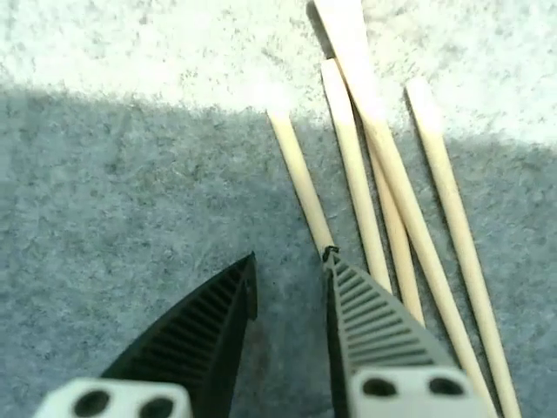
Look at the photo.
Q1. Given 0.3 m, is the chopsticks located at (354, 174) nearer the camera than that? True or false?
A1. True

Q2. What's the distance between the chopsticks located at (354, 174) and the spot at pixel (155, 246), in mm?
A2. 68 mm

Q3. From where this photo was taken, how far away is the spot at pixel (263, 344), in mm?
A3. 139 mm

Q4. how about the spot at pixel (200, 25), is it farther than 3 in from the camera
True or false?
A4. True

